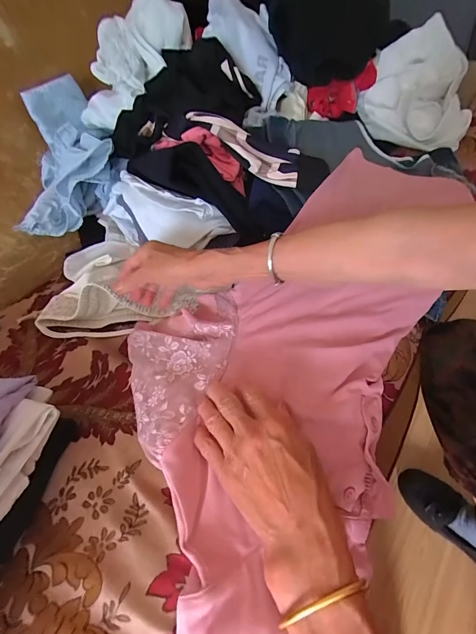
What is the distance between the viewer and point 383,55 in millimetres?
610

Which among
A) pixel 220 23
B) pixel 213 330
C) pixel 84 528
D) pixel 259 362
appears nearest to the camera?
pixel 84 528

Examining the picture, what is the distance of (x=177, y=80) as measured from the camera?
1.656 feet

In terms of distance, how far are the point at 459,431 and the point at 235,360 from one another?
1.080ft

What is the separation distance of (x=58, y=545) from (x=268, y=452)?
19.0cm

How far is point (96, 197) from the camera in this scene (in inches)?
23.59

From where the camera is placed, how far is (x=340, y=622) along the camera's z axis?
188 millimetres

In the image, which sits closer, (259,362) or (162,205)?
(259,362)

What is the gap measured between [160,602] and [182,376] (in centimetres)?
18.6

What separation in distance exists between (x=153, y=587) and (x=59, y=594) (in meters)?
0.07

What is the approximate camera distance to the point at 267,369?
35.2 centimetres

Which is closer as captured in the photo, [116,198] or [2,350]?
[2,350]

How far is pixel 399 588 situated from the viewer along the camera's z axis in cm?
55.2

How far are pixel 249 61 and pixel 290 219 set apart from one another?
0.33 meters

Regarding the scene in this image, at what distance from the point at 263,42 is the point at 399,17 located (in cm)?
44.0

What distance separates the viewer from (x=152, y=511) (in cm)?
28.9

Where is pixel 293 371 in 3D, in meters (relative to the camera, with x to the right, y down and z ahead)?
(0.062, 0.059, 0.349)

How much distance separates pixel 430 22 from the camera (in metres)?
0.64

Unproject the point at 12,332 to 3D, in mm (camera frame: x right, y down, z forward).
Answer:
(-317, 21, 487)

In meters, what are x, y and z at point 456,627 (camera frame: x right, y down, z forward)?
(0.361, 0.510, 0.521)

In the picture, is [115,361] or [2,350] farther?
[2,350]

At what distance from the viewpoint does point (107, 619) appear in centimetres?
24.8

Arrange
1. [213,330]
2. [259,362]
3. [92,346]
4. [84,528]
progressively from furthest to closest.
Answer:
[92,346] > [213,330] > [259,362] > [84,528]
